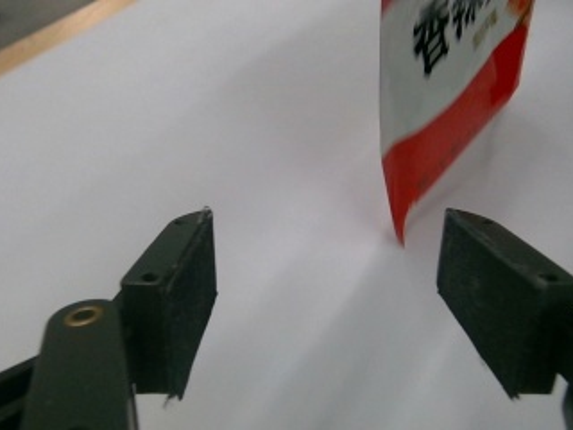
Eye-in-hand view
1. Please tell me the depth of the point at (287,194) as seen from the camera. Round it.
About 23 centimeters
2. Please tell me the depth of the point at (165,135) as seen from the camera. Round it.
About 27 centimeters
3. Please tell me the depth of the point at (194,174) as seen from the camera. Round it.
About 24 centimeters
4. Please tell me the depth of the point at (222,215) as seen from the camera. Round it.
About 22 centimeters
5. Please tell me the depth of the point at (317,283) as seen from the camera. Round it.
About 19 centimeters
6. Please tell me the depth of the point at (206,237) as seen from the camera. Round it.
About 10 centimeters
